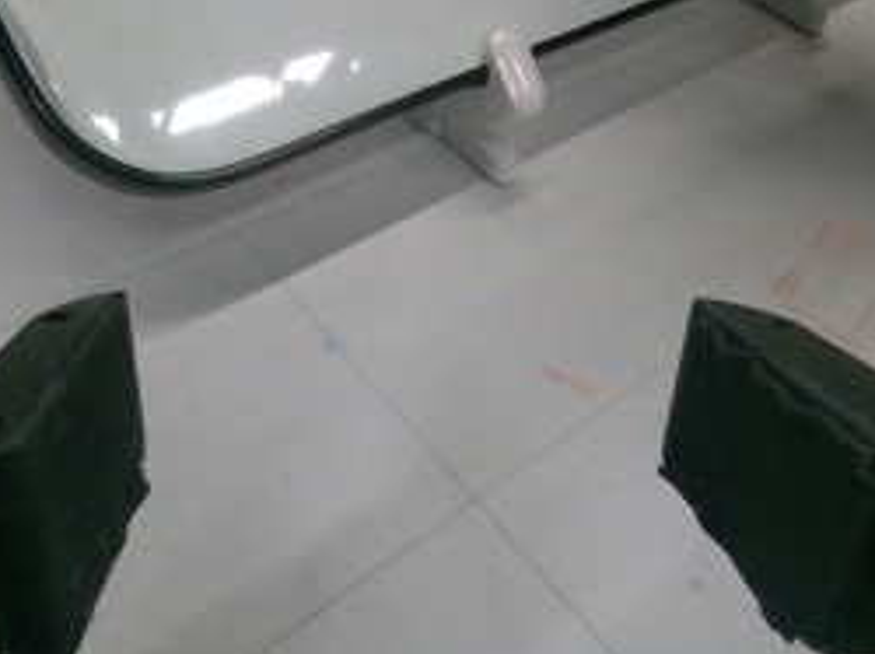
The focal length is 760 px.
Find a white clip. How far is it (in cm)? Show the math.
Pixel: (467, 117)
Edge pixels: (457, 153), (538, 71)
Size in the image = sqrt((538 - 457)^2 + (153 - 71)^2) = 115 px
True size ≈ 3.3 cm
Distance from the camera = focal length * true size / size in the image = 760 * 3.3 / 115 = 21.8 cm
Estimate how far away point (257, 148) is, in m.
0.164
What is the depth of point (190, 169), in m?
0.158
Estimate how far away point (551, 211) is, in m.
0.216
